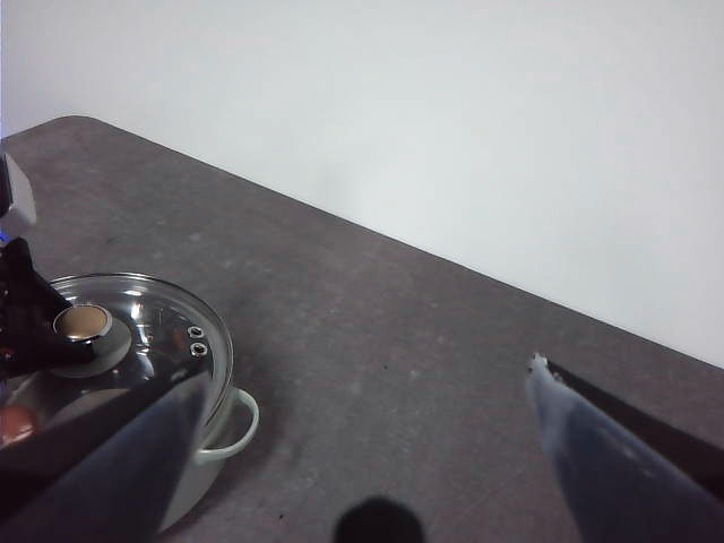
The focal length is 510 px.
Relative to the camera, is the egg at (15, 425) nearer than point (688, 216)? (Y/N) Y.
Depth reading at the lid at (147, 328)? ~506 mm.
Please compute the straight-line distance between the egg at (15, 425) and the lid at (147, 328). ~135 mm.
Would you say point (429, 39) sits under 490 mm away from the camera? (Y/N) N.
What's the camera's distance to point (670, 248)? ~747 mm.
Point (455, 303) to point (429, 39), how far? ~395 mm.
